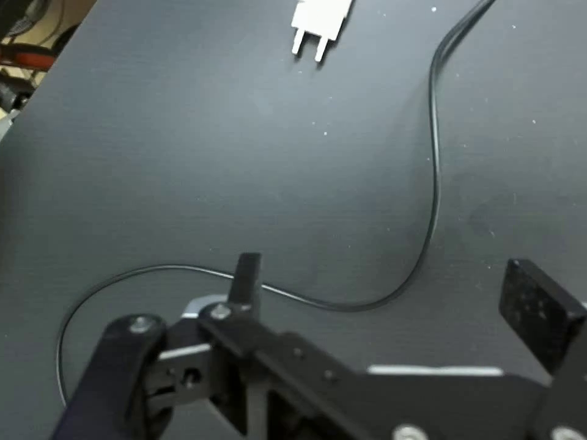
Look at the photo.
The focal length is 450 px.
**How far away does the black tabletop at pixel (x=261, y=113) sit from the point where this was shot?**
About 14.7in.

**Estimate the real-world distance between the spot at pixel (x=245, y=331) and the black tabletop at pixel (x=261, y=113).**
About 11.4in.

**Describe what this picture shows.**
A dark gripper with visible screws is held over a dark tabletop, where a thin black cord curves across and a white two-pin plug lies near the top edge.

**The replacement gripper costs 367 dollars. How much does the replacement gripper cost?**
367 dollars

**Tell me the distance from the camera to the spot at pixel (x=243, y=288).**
About 5.1in.

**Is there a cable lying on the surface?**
Yes, a thin dark cable curves across it.

